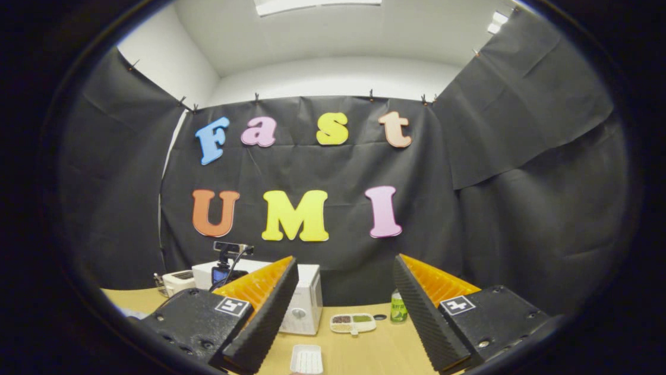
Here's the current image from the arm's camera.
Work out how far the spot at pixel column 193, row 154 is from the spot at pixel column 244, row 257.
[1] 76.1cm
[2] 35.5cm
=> 1
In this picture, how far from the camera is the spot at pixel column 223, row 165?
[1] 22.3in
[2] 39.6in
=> 2
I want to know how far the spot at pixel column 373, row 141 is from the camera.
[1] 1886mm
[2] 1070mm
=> 2
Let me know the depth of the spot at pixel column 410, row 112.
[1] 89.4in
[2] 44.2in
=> 2
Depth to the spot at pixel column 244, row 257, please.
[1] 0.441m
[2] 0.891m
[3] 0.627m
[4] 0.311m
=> 2
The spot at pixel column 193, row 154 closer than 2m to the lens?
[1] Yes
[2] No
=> 1
